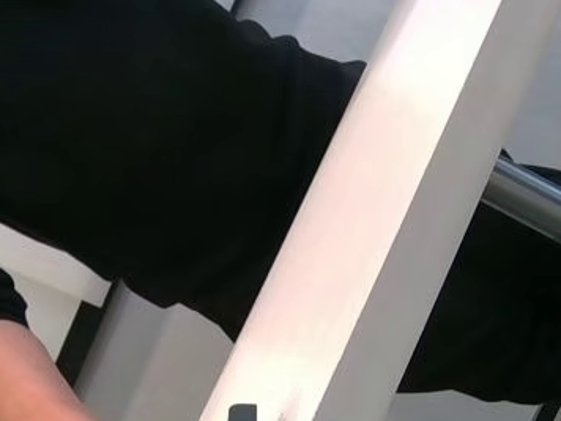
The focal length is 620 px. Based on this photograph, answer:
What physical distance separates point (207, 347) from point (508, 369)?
2.269 feet

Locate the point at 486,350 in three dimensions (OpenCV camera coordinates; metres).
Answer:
(0.253, 0.173, 0.758)

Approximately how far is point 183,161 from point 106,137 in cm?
8.1

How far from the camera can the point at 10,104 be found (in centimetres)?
56.6

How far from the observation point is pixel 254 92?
66.6 centimetres

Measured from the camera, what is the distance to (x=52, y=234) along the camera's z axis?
2.108 feet

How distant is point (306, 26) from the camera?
131.3cm

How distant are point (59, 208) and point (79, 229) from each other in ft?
0.109

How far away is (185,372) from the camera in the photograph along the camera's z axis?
50.88 inches

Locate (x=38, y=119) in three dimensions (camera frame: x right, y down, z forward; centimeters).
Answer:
(-22.6, -8.5, 57.6)

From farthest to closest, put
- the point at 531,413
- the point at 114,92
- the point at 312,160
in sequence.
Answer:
the point at 531,413 → the point at 312,160 → the point at 114,92

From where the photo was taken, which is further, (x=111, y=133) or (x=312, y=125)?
(x=312, y=125)

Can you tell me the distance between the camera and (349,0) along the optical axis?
132.3cm

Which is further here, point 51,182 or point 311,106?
point 311,106

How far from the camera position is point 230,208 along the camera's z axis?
0.661 m

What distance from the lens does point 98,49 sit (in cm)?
59.1

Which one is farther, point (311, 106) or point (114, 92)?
point (311, 106)

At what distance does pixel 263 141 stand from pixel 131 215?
0.524 feet

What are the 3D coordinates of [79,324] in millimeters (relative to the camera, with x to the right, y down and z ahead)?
(-421, 238, 1264)

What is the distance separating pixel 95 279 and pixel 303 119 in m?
0.730

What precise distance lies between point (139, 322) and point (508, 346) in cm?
78.0

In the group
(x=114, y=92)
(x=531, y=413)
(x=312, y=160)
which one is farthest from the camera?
(x=531, y=413)

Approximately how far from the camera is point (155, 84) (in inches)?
24.02
